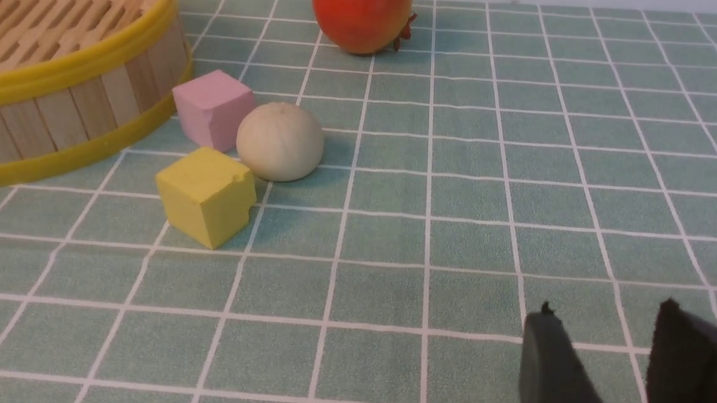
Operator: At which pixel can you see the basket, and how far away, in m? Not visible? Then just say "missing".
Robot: 102,102, 0.354 metres
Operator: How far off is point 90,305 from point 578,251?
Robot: roughly 0.255 metres
